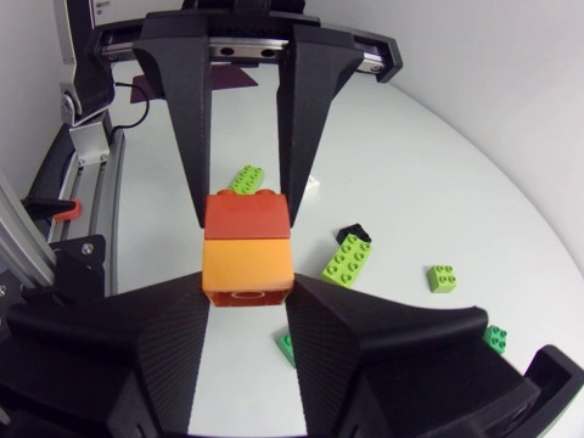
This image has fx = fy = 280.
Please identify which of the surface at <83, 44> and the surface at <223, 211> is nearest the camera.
The surface at <223, 211>
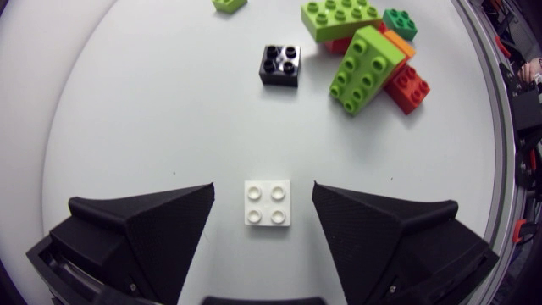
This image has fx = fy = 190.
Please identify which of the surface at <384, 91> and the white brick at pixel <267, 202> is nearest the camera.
The white brick at pixel <267, 202>
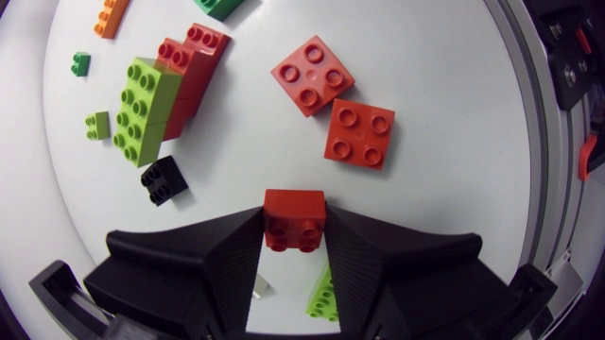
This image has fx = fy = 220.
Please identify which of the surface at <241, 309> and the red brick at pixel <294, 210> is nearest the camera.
The surface at <241, 309>
